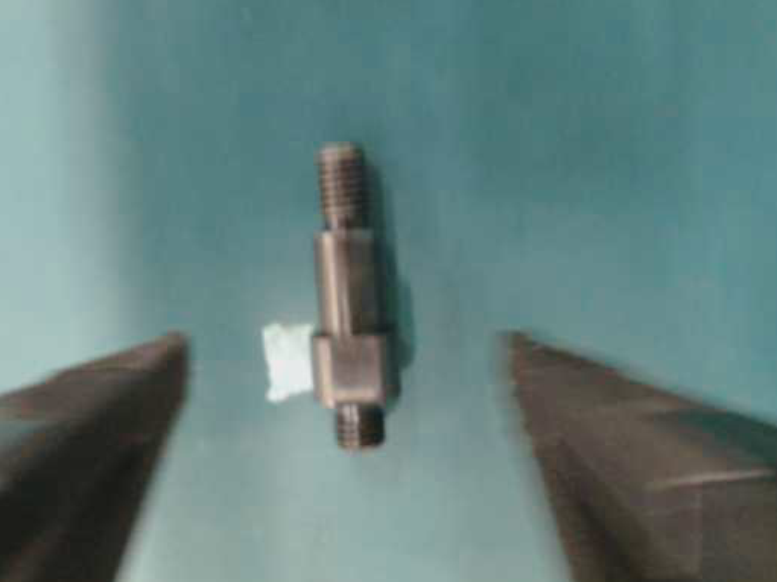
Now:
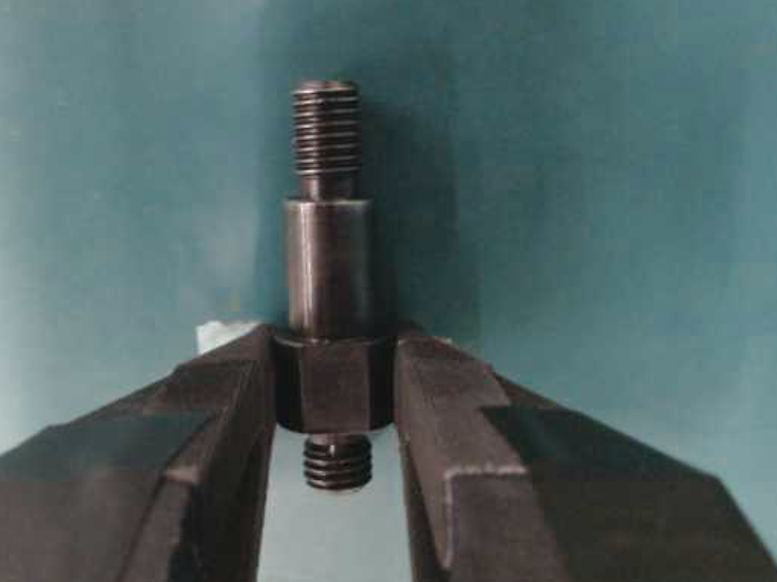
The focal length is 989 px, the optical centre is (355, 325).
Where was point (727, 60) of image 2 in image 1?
[646, 126]
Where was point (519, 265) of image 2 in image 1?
[497, 283]
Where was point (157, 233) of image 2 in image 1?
[226, 265]
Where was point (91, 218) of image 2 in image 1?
[178, 255]
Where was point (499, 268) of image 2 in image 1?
[482, 286]
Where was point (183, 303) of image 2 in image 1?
[245, 317]
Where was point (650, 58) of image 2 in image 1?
[588, 127]
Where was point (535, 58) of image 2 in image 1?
[503, 130]
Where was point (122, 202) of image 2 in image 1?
[200, 244]
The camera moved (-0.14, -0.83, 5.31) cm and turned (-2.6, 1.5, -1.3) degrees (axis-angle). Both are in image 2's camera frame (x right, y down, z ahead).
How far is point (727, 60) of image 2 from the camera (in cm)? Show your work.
In image 1: (646, 126)
Lens distortion: small
Corrected for the turn = (646, 126) rotated by (2.6, -1.5, 1.3) degrees = (626, 87)
Shift in x = 626 - 727 = -101 px
Pixels from centre = 626 - 355 = 271 px
Depth = (focal length × move right - pixels from centre × move ahead) / shift = (989 × (-0.14) - 271 × 5.31) / (-101) = (-138.46 - 1439.01) / (-101) = -1577.47 / (-101) = 15.6 cm
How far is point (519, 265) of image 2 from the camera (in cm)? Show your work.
In image 1: (497, 283)
Lens distortion: small
Corrected for the turn = (497, 283) rotated by (2.6, -1.5, 1.3) degrees = (472, 241)
Shift in x = 472 - 519 = -47 px
Pixels from centre = 472 - 355 = 117 px
Depth = (focal length × move right - pixels from centre × move ahead) / shift = (989 × (-0.14) - 117 × 5.31) / (-47) = (-138.46 - 621.27) / (-47) = -759.73 / (-47) = 16.2 cm
